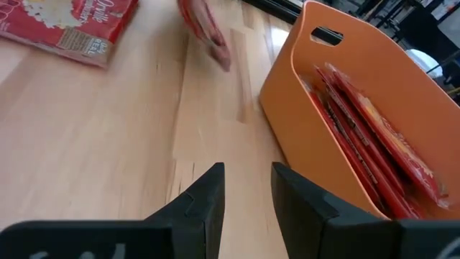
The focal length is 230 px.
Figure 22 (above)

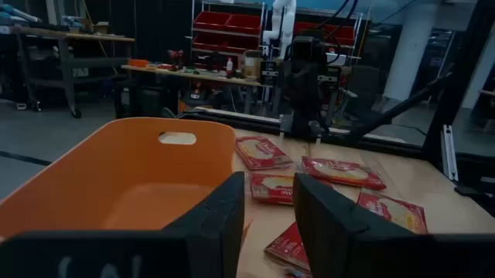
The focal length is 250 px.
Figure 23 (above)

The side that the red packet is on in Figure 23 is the right.
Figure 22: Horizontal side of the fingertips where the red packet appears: right
